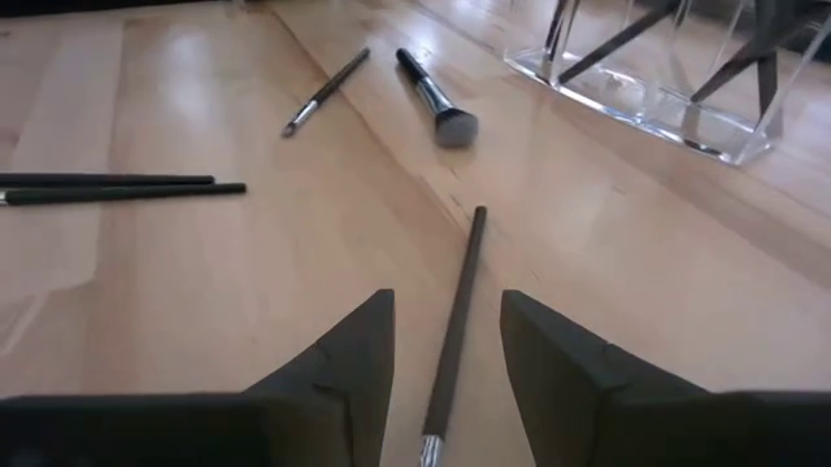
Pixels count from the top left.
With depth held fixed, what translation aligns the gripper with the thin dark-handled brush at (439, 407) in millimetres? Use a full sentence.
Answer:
The sideways and vertical offset from the gripper's axis to the thin dark-handled brush at (439, 407) is 2mm to the left and 37mm down.
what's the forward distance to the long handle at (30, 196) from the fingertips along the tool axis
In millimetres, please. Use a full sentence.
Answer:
The fingertips would draw even with the long handle at (30, 196) after a forward move of 95mm.
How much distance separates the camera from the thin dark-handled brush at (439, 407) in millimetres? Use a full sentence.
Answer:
The thin dark-handled brush at (439, 407) lies at roughly 126mm from the camera.
